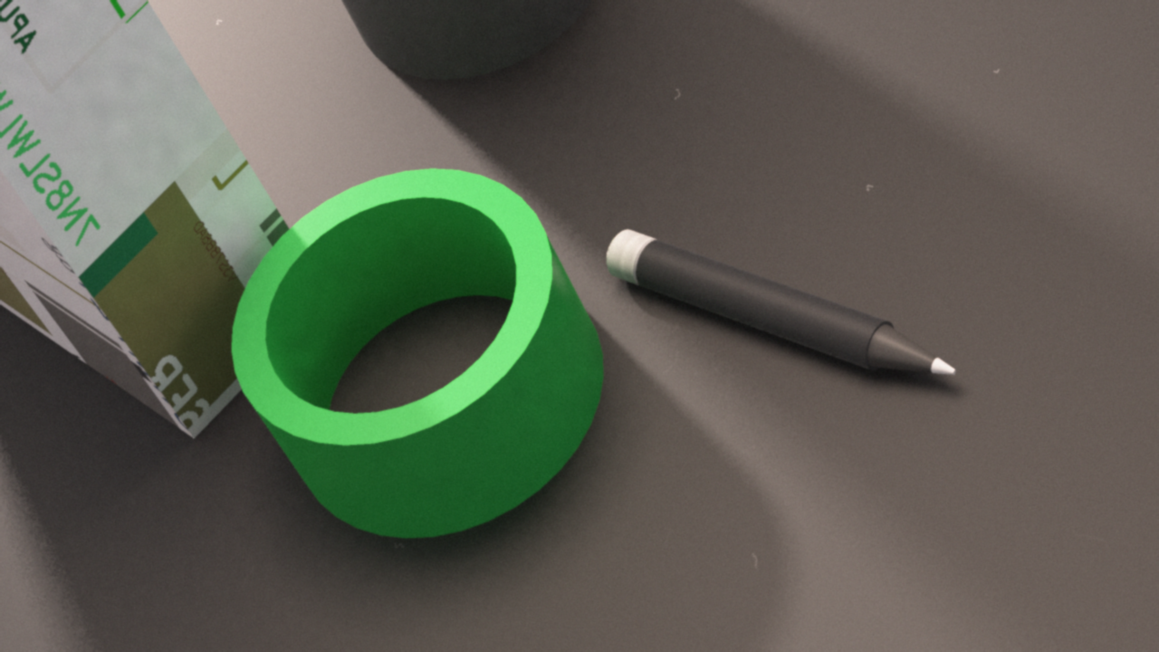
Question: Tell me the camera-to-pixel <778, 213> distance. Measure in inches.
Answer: About 35 in.

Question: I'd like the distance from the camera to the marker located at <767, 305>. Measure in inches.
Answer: Depth: 34 in.

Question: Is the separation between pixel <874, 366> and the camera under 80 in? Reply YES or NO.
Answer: YES.

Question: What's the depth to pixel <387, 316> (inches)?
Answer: 36 in or so.

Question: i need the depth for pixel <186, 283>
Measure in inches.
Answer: I'd estimate 35 in.

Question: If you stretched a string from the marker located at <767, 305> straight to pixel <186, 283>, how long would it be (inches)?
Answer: Looks like 7 in.

